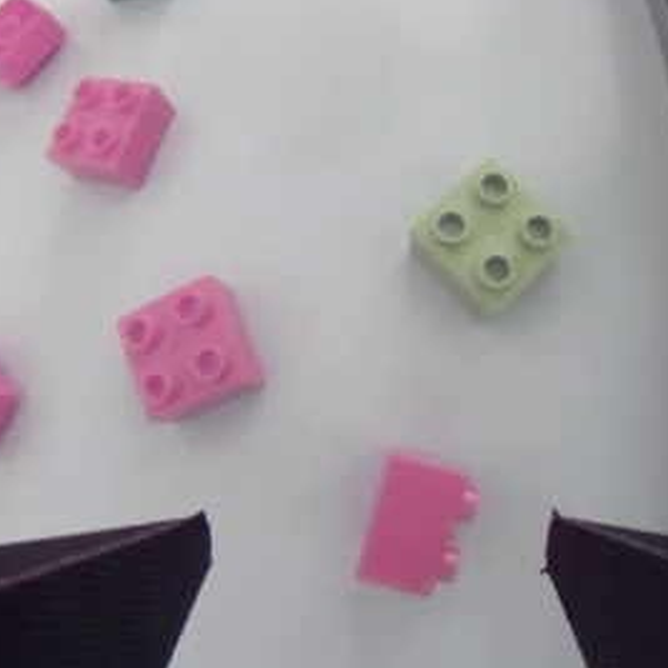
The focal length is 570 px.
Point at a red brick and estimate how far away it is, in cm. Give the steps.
Pixel: (419, 519)
Edges: (370, 512), (454, 536)
Span in pixels = √((454 − 370)² + (536 − 512)²) = 87 px
Real span ≈ 2.1 cm
Distance from the camera = focal length × real span ÷ span in pixels = 570 × 2.1 ÷ 87 = 13.8 cm
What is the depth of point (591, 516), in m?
0.156
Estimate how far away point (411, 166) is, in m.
0.164
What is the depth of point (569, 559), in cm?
9.7
